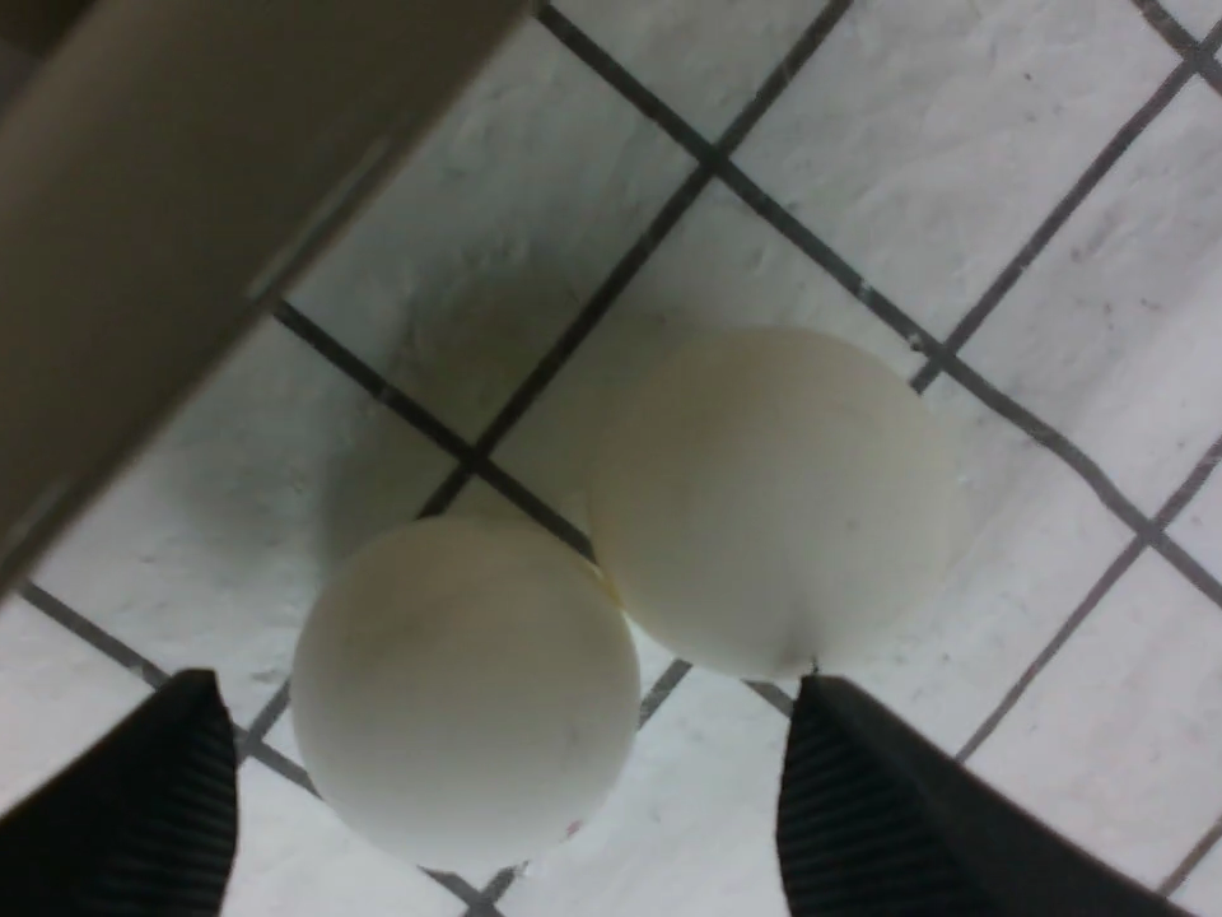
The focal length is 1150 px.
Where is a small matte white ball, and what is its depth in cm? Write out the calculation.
Position in the image: (774, 479)
Edges: (641, 625), (901, 379)
Span in the image = sqrt((901 - 641)^2 + (625 - 379)^2) = 358 px
Physical span ≈ 4.1 cm
Depth = focal length * physical span / span in the image = 1150 * 4.1 / 358 = 13.2 cm
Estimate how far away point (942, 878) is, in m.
0.082
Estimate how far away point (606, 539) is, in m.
0.136
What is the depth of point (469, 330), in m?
0.148
